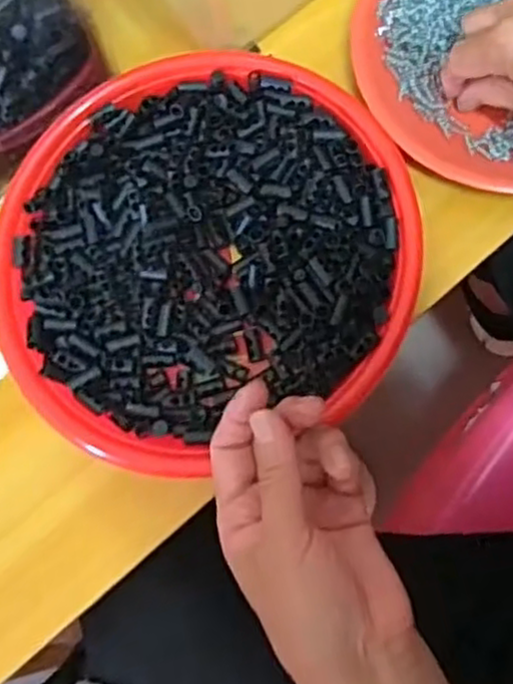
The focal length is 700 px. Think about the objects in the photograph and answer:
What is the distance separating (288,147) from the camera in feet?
1.32

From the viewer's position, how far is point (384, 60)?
0.41 meters

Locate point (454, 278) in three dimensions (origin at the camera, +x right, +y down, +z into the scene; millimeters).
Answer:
(120, -38, 415)

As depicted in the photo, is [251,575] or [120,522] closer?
[251,575]

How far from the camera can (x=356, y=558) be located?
34.2 centimetres

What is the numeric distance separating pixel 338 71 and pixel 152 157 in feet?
0.42

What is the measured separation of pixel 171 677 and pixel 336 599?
19.0cm

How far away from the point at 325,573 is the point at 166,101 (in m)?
0.28

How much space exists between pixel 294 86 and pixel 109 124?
0.12m

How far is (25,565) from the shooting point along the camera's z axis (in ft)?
1.40

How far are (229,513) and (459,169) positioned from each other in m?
0.22

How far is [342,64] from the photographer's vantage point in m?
0.42

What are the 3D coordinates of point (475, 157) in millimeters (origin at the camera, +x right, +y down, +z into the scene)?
(132, -110, 399)

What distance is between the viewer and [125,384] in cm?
41.0

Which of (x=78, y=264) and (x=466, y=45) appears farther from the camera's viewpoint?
(x=78, y=264)

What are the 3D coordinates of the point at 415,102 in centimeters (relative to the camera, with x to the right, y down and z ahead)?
(9.9, -14.8, 41.1)

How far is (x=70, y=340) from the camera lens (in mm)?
416

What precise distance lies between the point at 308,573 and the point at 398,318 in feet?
0.45

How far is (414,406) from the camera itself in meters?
0.90

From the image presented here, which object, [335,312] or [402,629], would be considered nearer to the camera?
[402,629]

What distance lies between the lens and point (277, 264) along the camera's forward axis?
0.41 meters
